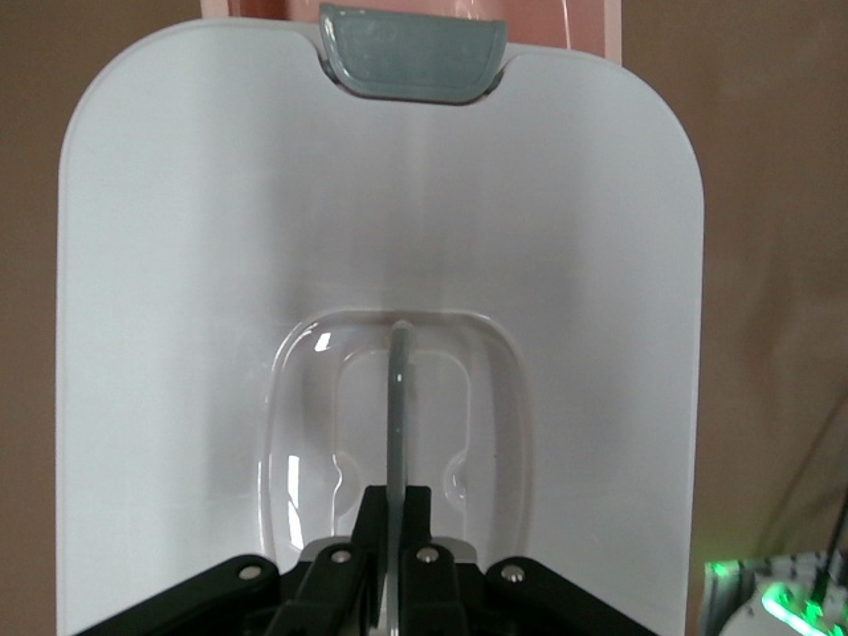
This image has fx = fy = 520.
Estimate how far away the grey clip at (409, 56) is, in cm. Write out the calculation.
True span ≈ 5.4 cm
Edges: (325, 48), (499, 65)
Span in pixels = √((499 - 325)² + (65 - 48)²) = 175 px
Distance from the camera = focal length · true span / span in pixels = 520 · 5.4 / 175 = 16.0 cm
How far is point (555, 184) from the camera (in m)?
0.17
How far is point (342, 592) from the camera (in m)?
0.10
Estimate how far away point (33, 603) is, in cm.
37.6
